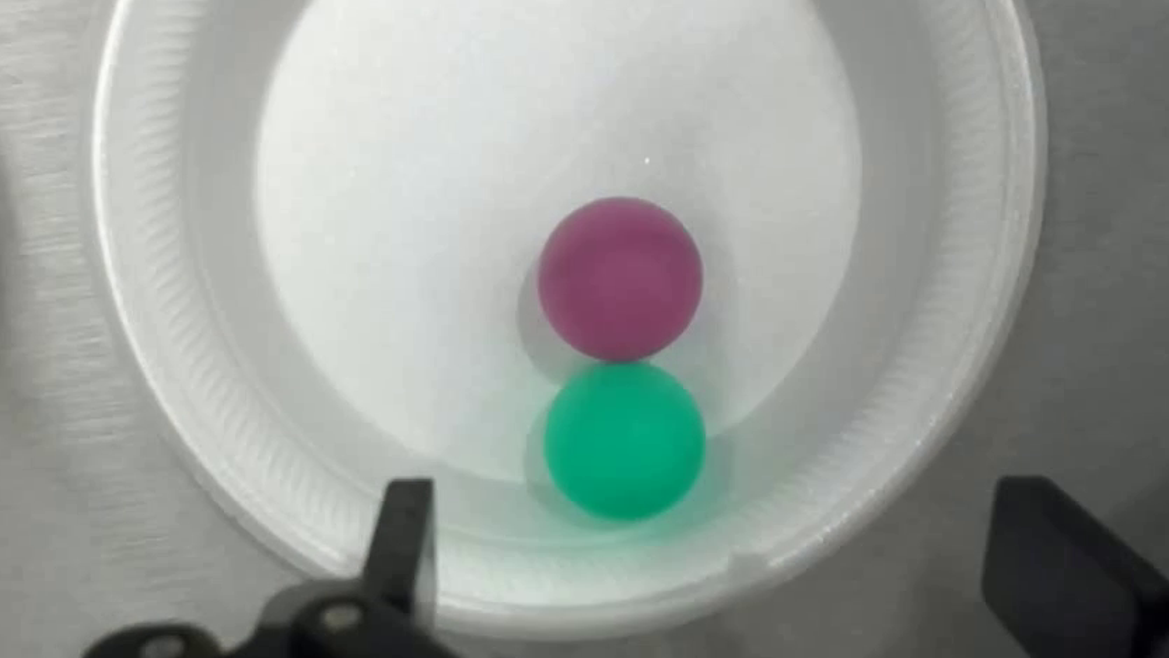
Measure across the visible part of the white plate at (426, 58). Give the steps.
Actual size ≈ 22.4 cm
Edges: (100, 254), (1031, 254)
Size in pixels = 1031 − 100 = 931 px
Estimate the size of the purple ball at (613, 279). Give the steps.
Actual size ≈ 3.7 cm
Edges: (538, 279), (702, 279)
Size in pixels = 702 − 538 = 164 px
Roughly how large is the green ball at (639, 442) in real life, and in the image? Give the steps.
Actual size ≈ 3.8 cm
Edges: (543, 442), (704, 442)
Size in pixels = 704 − 543 = 161 px
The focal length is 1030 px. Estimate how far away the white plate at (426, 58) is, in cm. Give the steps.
Distance from the camera = focal length × actual size / size in pixels = 1030 × 22.4 / 931 = 24.8 cm
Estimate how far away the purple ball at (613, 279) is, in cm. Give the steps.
Distance from the camera = focal length × actual size / size in pixels = 1030 × 3.7 / 164 = 23.2 cm
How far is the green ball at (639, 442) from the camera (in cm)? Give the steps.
Distance from the camera = focal length × actual size / size in pixels = 1030 × 3.8 / 161 = 24.3 cm
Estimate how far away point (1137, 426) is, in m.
0.277
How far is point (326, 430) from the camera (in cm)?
27.1
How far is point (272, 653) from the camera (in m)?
0.116
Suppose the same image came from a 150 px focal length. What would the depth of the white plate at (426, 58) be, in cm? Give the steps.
Distance from the camera = focal length × actual size / size in pixels = 150 × 22.4 / 931 = 3.6 cm
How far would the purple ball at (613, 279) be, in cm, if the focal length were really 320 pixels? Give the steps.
Distance from the camera = focal length × actual size / size in pixels = 320 × 3.7 / 164 = 7.2 cm
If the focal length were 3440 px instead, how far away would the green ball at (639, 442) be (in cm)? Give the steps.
Distance from the camera = focal length × actual size / size in pixels = 3440 × 3.8 / 161 = 81.2 cm
